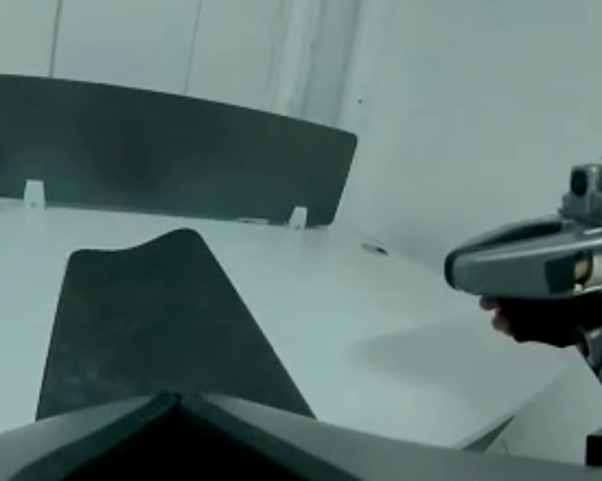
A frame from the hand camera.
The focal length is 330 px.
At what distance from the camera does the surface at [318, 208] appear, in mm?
844 millimeters, roughly.
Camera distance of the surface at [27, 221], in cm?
Approximately 42.7 centimeters.
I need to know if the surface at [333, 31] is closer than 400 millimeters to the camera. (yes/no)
no
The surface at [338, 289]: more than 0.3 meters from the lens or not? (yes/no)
yes
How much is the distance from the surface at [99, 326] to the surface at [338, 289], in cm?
About 39.4 centimeters, straight-line.
